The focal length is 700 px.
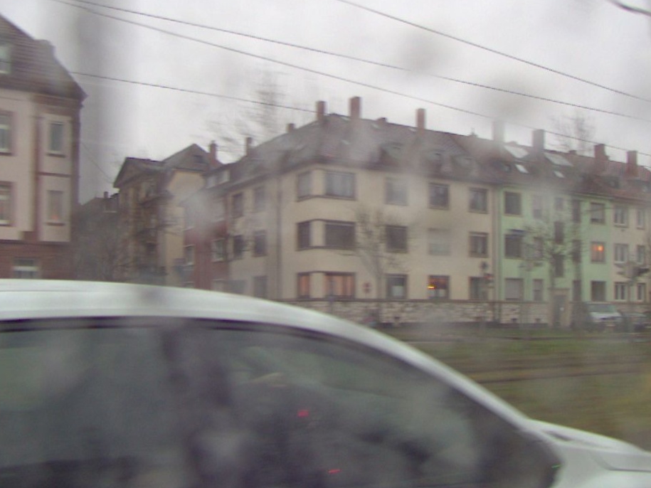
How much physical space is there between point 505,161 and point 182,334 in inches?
2230

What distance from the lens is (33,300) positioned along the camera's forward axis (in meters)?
1.45

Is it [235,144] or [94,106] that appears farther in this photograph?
[235,144]

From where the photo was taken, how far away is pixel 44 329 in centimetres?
152

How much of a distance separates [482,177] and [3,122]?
32.9 meters

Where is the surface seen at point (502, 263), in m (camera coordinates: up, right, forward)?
(-1.47, 13.16, 53.09)

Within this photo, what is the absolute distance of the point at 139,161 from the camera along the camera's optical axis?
2954cm

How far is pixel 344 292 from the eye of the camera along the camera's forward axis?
1777 inches

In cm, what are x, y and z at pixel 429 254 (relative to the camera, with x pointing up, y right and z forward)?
(-75, 720, 4937)

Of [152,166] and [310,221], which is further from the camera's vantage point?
[310,221]

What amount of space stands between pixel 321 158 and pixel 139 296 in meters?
43.6

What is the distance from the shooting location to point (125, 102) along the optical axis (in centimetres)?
486

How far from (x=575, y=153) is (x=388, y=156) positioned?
2279cm

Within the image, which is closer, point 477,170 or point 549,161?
point 549,161

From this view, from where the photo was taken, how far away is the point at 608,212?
60518 millimetres

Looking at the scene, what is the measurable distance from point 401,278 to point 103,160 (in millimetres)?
43849

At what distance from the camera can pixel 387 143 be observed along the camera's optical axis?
1950 inches

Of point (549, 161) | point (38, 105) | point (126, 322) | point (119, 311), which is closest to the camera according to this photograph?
point (126, 322)

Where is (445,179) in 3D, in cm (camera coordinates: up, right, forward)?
(433, 837, 5037)

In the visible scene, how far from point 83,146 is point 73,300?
11.2 feet

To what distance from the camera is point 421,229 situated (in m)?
49.0

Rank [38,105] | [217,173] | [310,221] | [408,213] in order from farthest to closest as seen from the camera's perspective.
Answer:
[217,173], [408,213], [310,221], [38,105]

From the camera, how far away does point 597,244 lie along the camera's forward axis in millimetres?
59862
